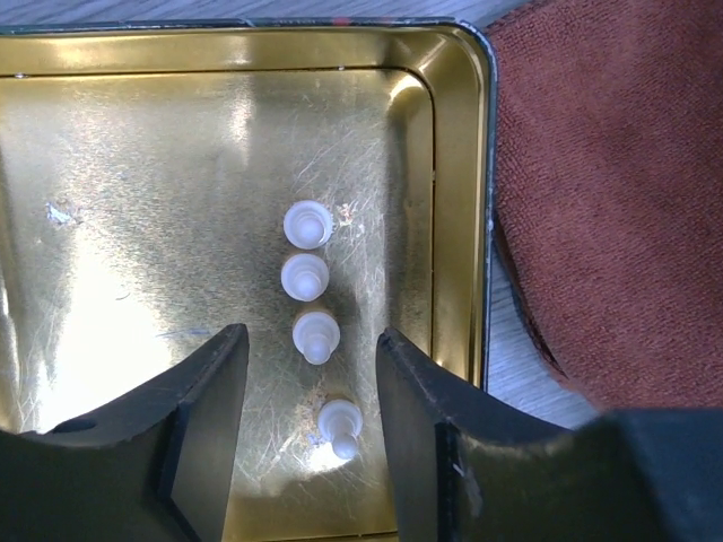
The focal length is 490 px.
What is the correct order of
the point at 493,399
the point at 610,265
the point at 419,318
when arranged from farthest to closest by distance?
the point at 419,318, the point at 610,265, the point at 493,399

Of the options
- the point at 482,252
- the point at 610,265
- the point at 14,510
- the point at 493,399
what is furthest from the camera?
the point at 610,265

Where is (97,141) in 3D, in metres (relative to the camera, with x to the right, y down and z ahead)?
(-0.085, -0.042, 0.150)

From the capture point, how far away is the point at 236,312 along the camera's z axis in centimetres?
16.5

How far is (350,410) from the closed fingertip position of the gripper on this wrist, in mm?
40

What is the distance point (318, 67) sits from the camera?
0.16 meters

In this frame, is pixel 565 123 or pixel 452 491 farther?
pixel 565 123

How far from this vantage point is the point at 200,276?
16.2cm

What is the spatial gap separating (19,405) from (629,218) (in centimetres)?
20.8

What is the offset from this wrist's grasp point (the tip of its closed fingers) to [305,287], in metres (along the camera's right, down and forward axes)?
(-0.002, -0.015, 0.012)

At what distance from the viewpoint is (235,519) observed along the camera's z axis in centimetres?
17.8

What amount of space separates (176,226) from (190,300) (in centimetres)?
2.6

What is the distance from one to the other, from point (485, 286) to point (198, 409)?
77 mm

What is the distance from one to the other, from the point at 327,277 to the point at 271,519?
0.10m

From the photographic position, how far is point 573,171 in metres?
0.15

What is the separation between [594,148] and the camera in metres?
0.16

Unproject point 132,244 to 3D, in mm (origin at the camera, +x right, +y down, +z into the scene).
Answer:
(-76, -9, 157)

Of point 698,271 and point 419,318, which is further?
point 419,318

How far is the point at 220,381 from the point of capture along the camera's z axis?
0.10 metres

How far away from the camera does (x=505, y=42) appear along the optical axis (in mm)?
152

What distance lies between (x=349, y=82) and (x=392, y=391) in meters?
0.10

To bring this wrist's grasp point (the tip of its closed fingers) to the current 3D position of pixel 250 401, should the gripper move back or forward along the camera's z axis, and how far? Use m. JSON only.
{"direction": "forward", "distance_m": 0.023}

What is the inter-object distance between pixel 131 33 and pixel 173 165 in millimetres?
56

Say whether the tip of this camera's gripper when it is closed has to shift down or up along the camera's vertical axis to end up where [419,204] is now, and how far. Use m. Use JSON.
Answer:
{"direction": "up", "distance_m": 0.042}

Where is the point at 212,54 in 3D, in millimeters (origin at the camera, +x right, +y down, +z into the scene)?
(-44, -64, 142)

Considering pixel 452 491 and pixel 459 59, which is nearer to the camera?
pixel 452 491

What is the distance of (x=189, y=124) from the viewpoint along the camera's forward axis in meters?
0.15
